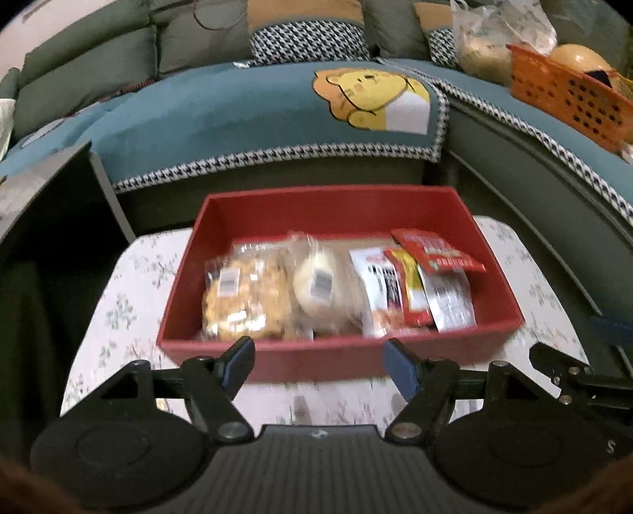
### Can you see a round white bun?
Yes.

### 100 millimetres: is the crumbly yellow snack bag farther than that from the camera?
Yes.

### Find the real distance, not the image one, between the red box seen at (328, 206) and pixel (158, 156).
The red box seen at (328, 206) and pixel (158, 156) are 352 millimetres apart.

